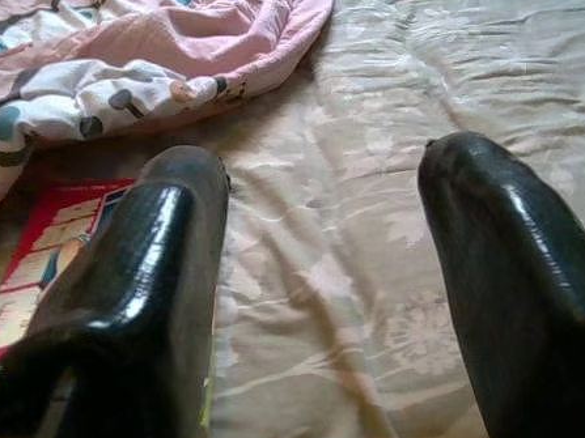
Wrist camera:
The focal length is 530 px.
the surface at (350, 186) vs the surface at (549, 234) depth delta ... 38.0 centimetres
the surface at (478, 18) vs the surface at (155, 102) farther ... the surface at (478, 18)
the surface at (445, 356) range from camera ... 32.7 centimetres
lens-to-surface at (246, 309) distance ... 35.3 centimetres
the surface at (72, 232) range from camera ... 39.5 centimetres
